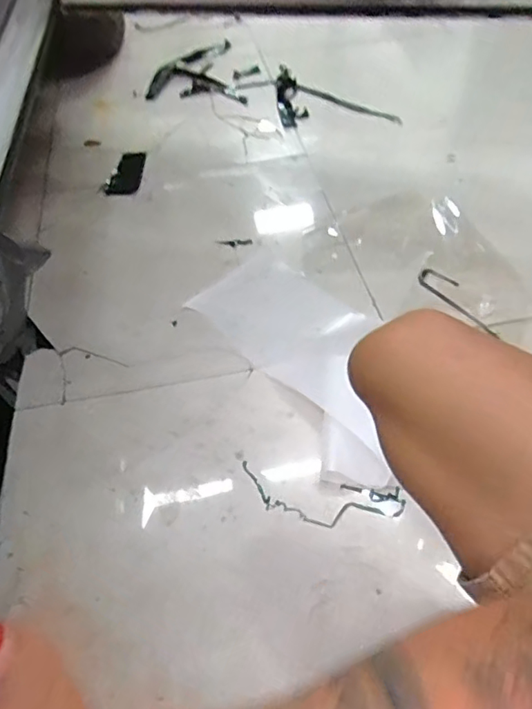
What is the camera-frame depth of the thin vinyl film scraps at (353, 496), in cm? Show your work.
Edge pixels: (245, 474), (405, 502)
True size across the line of sight: about 21.2 cm
Size in pixels = sqrt((405 - 245)^2 + (502 - 474)^2) = 162 px
Focal length: about 550 px
Distance from the camera = focal length * true size / size in pixels = 550 * 21.2 / 162 = 72.0 cm
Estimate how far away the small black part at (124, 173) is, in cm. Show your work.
Edge pixels: (142, 152), (116, 195)
True size across the line of sight: about 11.9 cm
Size in pixels = sqrt((142 - 116)^2 + (195 - 152)^2) = 50 px
Distance from the camera = focal length * true size / size in pixels = 550 * 11.9 / 50 = 130.9 cm
